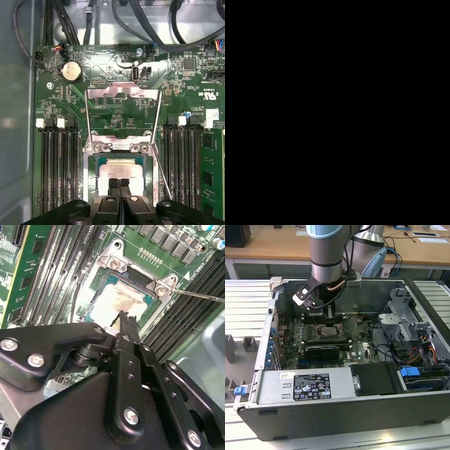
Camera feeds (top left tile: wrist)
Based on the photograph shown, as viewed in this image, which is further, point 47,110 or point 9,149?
point 47,110

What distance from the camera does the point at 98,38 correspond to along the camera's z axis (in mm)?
214

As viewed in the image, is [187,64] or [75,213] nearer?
[75,213]

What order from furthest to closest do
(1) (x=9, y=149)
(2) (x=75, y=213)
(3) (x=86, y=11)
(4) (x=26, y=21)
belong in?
(3) (x=86, y=11) → (4) (x=26, y=21) → (1) (x=9, y=149) → (2) (x=75, y=213)

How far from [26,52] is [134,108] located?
0.12 metres

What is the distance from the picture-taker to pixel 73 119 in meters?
0.18

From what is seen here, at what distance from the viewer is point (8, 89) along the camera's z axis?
151 mm

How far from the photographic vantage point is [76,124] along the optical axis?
0.630ft

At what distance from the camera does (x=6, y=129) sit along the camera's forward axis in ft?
0.49

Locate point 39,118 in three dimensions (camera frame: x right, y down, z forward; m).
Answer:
(-0.070, 0.006, 0.176)

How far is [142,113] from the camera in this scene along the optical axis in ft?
0.63

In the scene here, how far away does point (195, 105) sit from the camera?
19.2 cm

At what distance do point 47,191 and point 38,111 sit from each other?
0.270 ft

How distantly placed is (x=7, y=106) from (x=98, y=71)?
0.09 metres

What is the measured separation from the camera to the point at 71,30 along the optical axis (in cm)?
21.1

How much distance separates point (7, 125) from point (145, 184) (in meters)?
0.14

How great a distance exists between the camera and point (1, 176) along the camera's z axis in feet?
0.46

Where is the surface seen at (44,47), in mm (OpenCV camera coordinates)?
(-73, -70, 199)

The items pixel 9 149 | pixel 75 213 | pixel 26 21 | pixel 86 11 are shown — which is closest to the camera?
pixel 75 213

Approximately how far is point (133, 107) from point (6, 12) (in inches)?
5.47

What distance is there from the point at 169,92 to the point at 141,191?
0.336 feet

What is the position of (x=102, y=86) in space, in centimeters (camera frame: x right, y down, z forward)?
(-1.1, -2.7, 19.5)
